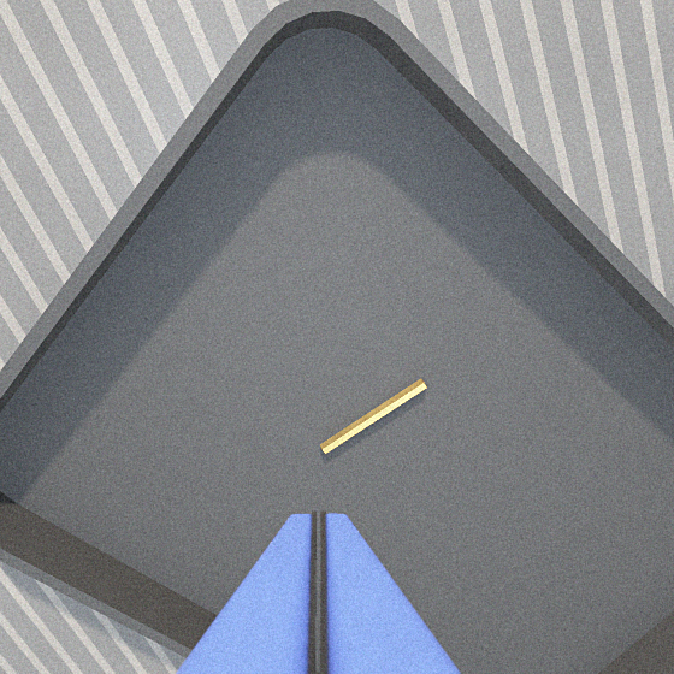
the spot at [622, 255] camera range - 158 mm
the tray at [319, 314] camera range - 176 mm
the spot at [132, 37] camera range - 149 mm
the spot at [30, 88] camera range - 151 mm
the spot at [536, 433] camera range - 198 mm
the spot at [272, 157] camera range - 159 mm
